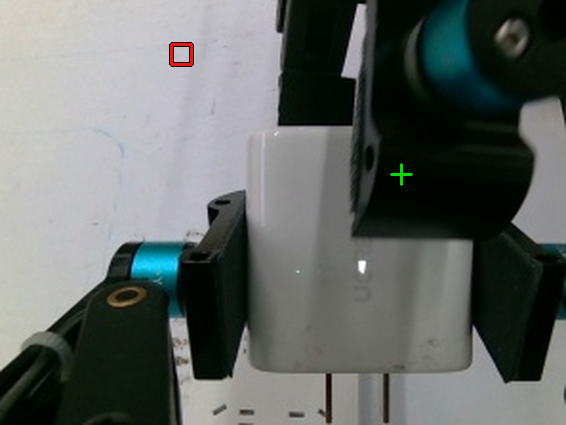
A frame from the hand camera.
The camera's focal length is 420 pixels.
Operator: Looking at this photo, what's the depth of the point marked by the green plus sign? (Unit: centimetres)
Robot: 7.3 cm
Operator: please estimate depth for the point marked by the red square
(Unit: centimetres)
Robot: 33.0 cm
